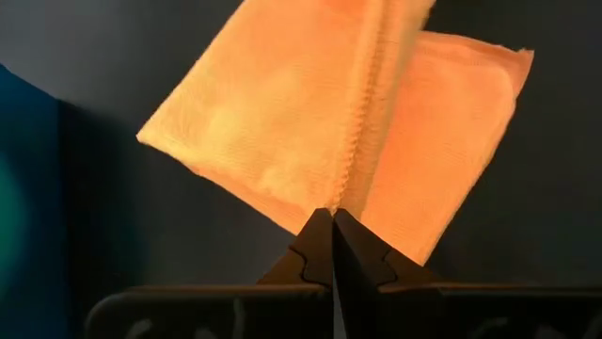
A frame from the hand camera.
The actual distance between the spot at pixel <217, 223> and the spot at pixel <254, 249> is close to 1.3 inches.
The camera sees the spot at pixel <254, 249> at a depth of 7.6 inches.
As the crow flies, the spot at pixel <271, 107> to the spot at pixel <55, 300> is 8.6 inches.
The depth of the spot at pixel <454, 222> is 6.3 inches.
